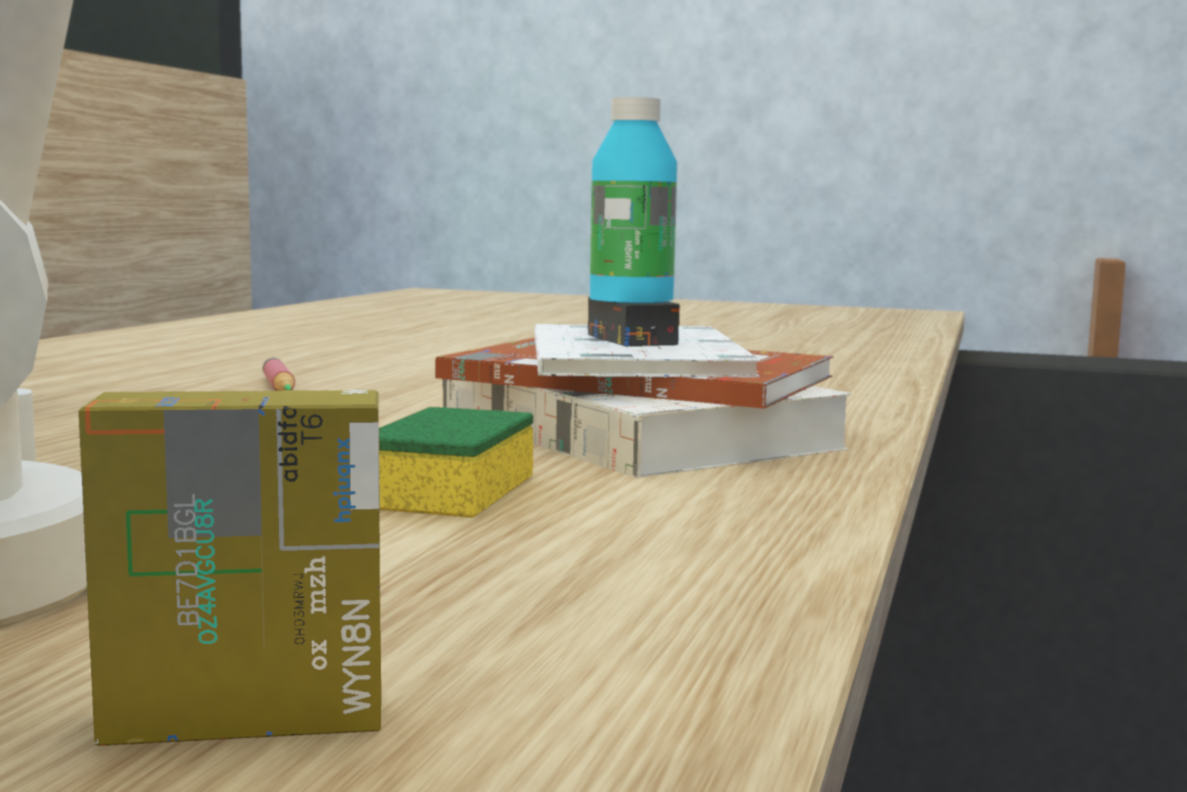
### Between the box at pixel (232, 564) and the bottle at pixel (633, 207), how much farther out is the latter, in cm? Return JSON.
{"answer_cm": 41}

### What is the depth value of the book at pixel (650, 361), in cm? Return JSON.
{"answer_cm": 68}

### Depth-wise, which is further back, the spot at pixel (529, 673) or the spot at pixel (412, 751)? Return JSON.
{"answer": "spot at pixel (529, 673)"}

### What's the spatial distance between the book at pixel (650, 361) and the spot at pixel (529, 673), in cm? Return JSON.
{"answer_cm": 33}

